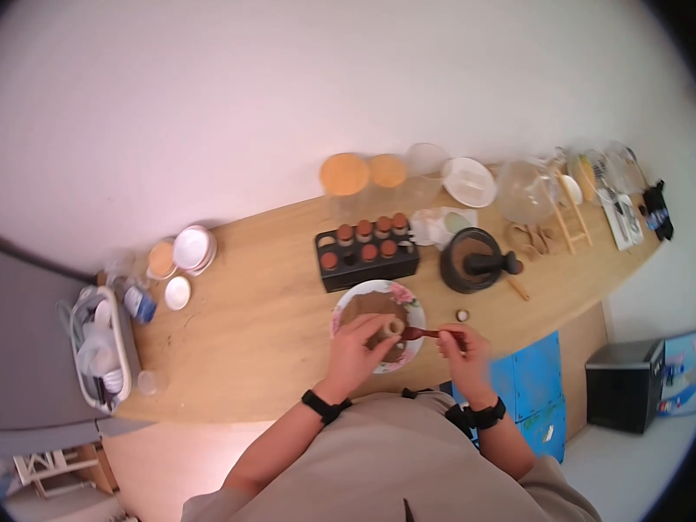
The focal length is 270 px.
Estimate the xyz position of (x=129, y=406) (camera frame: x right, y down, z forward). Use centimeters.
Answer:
(-66.0, 45.6, 51.9)

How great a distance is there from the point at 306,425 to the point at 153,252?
0.60 meters

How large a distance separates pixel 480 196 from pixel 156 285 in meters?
0.93

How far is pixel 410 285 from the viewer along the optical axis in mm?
613

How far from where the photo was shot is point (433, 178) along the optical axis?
57.8 cm

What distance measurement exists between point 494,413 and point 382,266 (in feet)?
1.16

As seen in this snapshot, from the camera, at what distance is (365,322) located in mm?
404

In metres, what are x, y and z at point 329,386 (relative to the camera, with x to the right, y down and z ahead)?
(-0.025, 0.189, 0.372)

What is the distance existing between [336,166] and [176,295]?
522 mm

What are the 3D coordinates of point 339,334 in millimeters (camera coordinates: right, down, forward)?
(-12, 110, 392)

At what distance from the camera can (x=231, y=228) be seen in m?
0.67

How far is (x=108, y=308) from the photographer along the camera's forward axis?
0.51m

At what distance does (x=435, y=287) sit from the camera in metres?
0.60

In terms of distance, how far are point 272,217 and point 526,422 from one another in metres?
1.56

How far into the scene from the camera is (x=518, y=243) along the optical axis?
0.60 m

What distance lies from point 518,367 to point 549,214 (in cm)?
88.3

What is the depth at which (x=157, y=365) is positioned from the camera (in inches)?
21.99

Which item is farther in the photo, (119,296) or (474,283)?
(119,296)

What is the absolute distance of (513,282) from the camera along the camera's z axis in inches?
22.66
